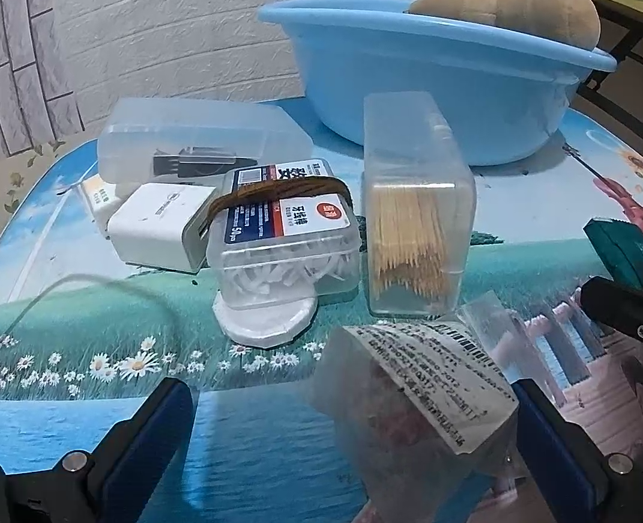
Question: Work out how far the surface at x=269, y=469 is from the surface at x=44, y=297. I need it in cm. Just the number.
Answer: 14.9

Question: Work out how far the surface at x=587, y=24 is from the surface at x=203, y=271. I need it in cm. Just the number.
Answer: 22.5

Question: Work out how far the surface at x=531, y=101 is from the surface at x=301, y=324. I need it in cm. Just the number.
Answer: 16.8

